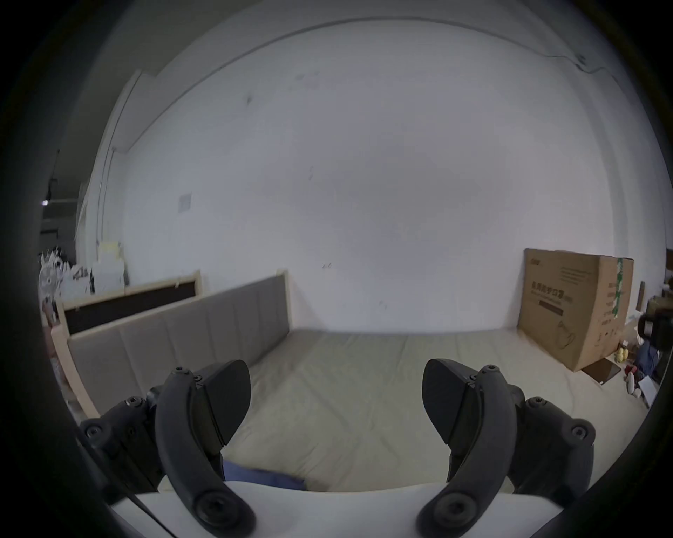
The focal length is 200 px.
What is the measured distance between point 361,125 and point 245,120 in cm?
95.6

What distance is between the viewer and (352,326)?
1.18 metres

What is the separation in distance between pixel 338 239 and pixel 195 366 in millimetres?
939

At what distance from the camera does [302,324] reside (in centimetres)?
125.2

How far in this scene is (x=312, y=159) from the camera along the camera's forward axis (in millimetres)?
1110

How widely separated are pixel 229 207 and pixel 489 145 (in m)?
1.83

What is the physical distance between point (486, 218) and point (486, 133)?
1.890ft

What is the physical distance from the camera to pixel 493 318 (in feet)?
3.13

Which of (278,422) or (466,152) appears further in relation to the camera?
(466,152)

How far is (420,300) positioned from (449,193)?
632 millimetres

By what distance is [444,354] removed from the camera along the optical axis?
2.585 feet

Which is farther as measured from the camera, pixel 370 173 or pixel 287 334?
pixel 287 334

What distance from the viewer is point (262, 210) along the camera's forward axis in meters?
1.23

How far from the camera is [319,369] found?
77.5cm

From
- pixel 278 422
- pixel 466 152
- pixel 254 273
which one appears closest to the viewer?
pixel 278 422

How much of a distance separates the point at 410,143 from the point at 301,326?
1.32 m

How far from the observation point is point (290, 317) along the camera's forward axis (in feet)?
4.05

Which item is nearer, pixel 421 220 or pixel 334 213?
pixel 421 220

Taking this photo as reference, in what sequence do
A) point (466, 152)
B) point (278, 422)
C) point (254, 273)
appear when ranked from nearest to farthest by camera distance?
point (278, 422) < point (466, 152) < point (254, 273)

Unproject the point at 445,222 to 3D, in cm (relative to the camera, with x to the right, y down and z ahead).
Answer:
(59.9, -26.0, 97.6)

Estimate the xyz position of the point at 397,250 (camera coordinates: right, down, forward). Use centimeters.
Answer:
(33.5, -10.5, 106.1)

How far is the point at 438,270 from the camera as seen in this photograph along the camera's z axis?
1.02 m

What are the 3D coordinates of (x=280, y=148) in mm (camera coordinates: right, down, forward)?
(-381, -822, 1151)
